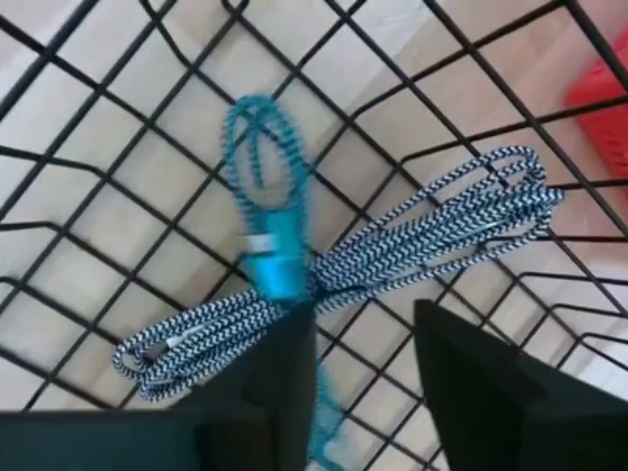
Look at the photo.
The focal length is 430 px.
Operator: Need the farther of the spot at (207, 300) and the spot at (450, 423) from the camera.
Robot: the spot at (207, 300)
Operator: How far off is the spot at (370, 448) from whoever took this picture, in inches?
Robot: approx. 7.5 inches
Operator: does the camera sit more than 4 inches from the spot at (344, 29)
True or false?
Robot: true
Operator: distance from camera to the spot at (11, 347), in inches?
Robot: approx. 5.9 inches
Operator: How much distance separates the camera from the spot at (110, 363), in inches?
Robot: approx. 6.2 inches
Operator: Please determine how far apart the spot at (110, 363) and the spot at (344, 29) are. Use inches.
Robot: approx. 5.9 inches
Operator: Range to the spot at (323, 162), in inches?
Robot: approx. 6.3 inches
